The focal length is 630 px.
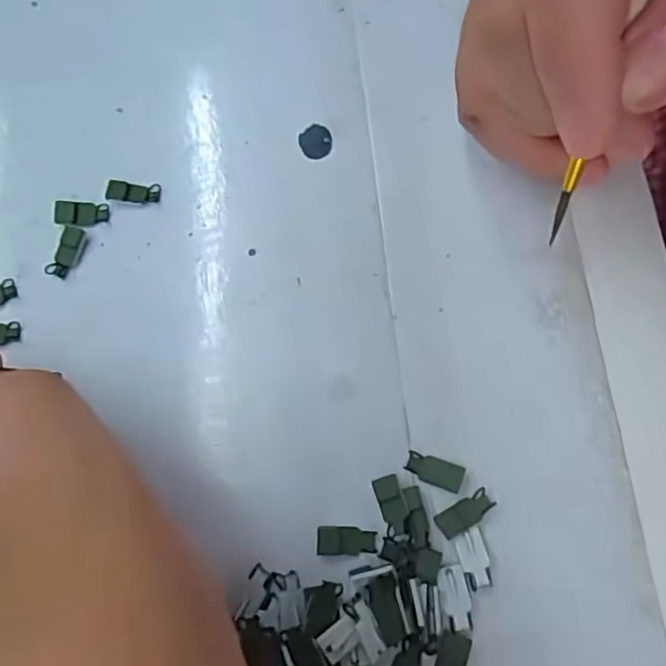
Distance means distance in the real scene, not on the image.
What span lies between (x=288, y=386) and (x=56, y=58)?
13.1cm

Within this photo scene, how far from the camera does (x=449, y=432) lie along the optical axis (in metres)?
0.17

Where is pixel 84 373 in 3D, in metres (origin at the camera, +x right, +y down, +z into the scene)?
(-0.066, 0.011, 0.169)

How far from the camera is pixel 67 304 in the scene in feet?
0.58

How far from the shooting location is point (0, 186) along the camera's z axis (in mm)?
189

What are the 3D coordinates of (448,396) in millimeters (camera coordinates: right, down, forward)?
(31, 17, 168)

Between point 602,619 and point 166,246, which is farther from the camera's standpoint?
point 166,246

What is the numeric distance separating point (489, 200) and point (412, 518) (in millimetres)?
93

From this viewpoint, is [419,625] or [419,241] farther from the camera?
[419,241]

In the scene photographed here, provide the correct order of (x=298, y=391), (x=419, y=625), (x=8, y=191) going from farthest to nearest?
(x=8, y=191), (x=298, y=391), (x=419, y=625)

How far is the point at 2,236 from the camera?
18.4cm

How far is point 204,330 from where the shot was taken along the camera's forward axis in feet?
0.57

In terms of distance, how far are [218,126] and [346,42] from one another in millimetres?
51

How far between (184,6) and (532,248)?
0.14 metres

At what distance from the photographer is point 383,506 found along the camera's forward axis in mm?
158

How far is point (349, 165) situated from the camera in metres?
0.19

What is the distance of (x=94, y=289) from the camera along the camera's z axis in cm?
17.7

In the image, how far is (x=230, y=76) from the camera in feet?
0.65

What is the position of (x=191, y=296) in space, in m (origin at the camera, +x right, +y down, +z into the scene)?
(-0.039, -0.010, 0.177)

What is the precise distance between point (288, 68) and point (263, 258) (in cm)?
6.6

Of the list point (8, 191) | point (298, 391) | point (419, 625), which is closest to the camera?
point (419, 625)

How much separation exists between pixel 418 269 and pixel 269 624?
100mm
